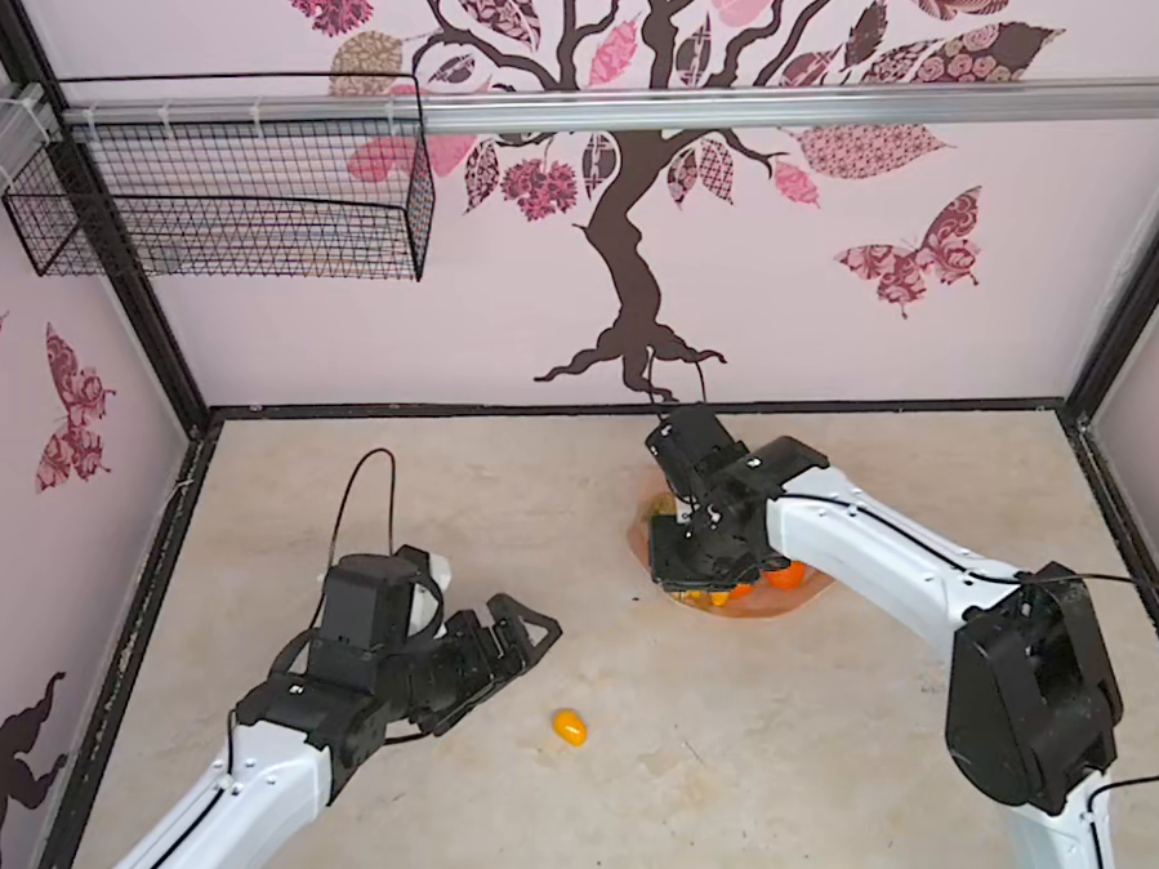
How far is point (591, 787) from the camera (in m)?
0.92
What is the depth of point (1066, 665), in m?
0.58
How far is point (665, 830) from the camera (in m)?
0.89
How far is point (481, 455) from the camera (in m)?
1.20
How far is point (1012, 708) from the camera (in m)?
0.54
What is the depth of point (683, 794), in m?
0.91
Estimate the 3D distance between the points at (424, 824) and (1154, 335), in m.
1.02
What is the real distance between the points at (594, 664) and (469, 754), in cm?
15.9
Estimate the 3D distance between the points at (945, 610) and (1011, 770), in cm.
10.0
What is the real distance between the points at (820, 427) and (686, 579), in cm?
44.5
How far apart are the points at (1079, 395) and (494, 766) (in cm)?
90.1
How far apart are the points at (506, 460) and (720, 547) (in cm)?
46.4
